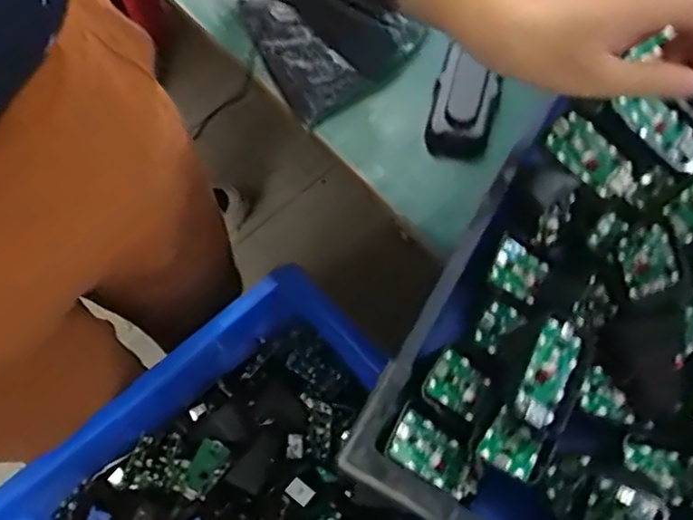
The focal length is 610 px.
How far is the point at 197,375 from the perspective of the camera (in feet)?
2.278

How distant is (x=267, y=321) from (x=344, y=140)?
25.7 centimetres

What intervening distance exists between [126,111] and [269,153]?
2.633 feet

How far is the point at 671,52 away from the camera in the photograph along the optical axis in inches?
12.05

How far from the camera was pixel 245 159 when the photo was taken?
45.79 inches

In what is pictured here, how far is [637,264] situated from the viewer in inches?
15.12

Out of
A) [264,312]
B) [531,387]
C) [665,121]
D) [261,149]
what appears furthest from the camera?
[261,149]

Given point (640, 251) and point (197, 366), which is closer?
point (640, 251)

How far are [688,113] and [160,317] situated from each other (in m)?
0.617

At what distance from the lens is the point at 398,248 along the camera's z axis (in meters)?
1.126

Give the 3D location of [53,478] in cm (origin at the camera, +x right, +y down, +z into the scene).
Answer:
(-29.1, 21.8, 60.7)

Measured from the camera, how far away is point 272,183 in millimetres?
1222

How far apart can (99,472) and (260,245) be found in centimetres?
65.8

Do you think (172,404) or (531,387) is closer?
(531,387)

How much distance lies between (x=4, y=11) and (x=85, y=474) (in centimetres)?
56.8

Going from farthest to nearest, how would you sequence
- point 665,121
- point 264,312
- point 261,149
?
point 261,149
point 264,312
point 665,121

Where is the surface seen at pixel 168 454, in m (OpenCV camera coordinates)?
(-0.194, 0.212, 0.664)

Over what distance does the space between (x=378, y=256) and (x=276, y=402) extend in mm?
513

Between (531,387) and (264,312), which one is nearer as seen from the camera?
(531,387)

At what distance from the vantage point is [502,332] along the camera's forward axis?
39.7cm

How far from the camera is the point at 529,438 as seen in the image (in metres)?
0.366

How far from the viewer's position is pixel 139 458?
26.49 inches

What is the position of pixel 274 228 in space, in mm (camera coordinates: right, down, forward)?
(-146, -64, 1242)
